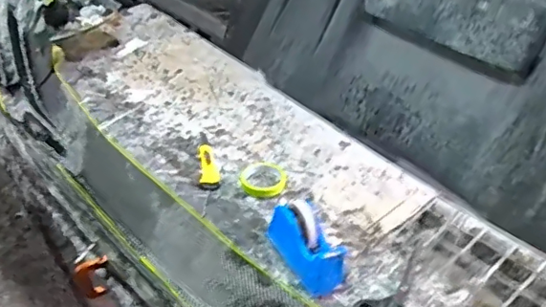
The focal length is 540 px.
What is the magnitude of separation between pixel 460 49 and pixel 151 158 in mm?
1075

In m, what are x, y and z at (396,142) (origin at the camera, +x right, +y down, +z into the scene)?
(0.433, -0.040, 2.000)

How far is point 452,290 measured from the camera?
951 mm

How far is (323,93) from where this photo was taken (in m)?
2.182

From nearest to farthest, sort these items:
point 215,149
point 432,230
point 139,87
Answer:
1. point 432,230
2. point 215,149
3. point 139,87

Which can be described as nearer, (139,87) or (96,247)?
(96,247)

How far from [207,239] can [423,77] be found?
1.261m

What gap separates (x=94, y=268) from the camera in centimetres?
94.3

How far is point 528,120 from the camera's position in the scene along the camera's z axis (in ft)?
5.633

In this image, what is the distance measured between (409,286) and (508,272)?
0.590 ft

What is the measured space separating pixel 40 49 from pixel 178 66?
1.294 ft

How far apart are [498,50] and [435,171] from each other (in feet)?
1.418

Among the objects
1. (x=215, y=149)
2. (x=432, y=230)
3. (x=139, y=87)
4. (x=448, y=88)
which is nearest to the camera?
(x=432, y=230)

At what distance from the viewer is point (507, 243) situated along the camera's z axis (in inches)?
40.75

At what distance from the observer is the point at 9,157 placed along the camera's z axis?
124.1 centimetres

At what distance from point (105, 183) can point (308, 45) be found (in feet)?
4.278

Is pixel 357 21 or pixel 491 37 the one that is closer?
pixel 491 37

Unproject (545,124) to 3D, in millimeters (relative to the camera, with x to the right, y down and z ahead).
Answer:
(778, -81, 1673)

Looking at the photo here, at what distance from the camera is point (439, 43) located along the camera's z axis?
1876mm

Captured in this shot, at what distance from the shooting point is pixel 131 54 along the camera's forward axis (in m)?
1.614

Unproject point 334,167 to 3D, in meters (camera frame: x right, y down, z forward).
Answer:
(0.129, 0.031, 1.192)

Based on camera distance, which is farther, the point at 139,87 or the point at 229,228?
the point at 139,87

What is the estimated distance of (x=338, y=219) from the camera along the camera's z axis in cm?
107.7
